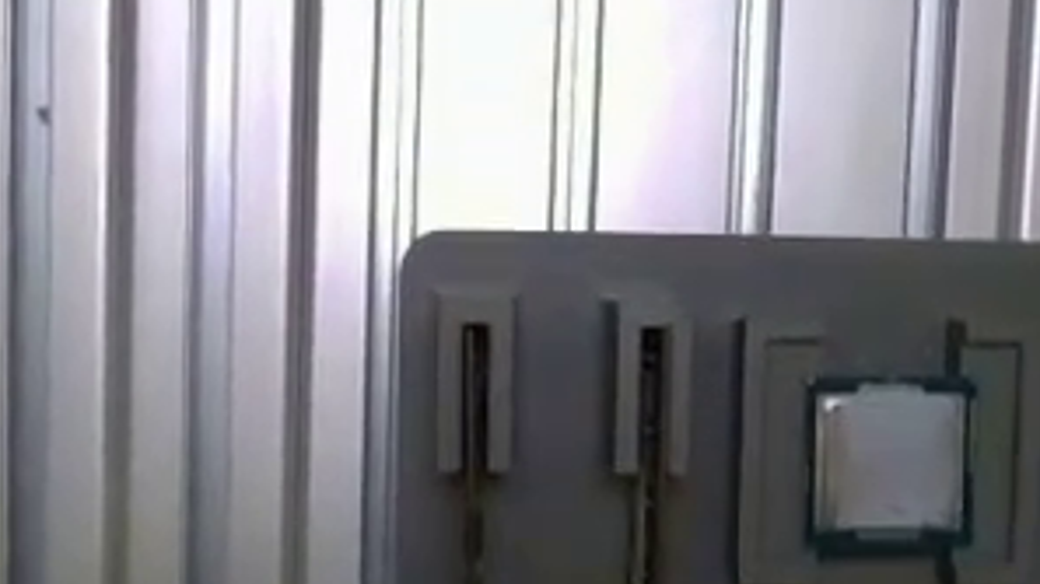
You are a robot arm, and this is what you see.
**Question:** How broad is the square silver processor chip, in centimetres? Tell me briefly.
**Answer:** To grasp the square silver processor chip, the gripper must open about 3.3 cm.

